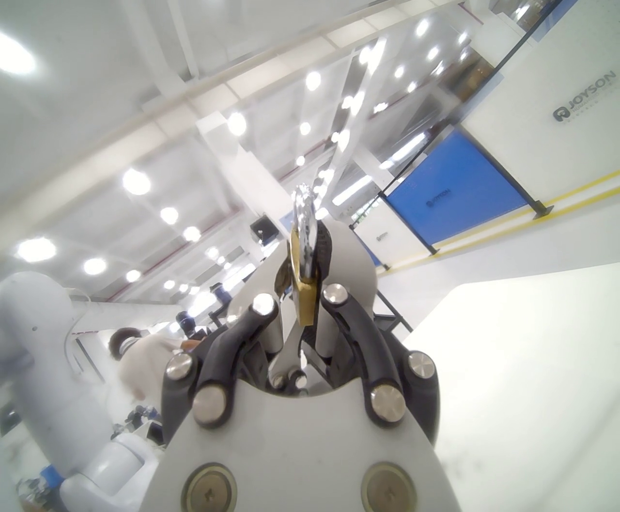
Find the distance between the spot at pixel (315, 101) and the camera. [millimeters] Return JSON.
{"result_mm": 3608}
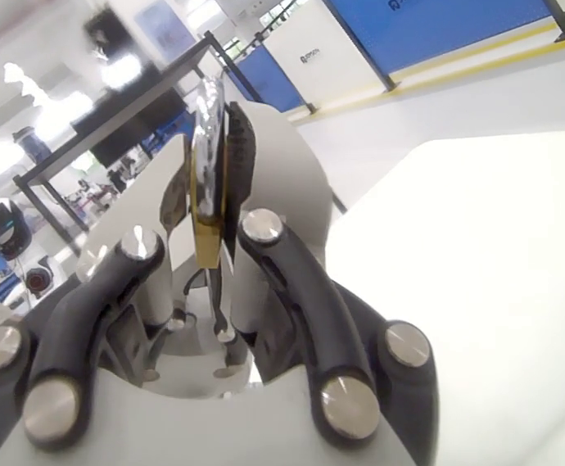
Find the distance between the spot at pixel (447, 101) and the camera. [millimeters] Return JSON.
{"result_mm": 2419}
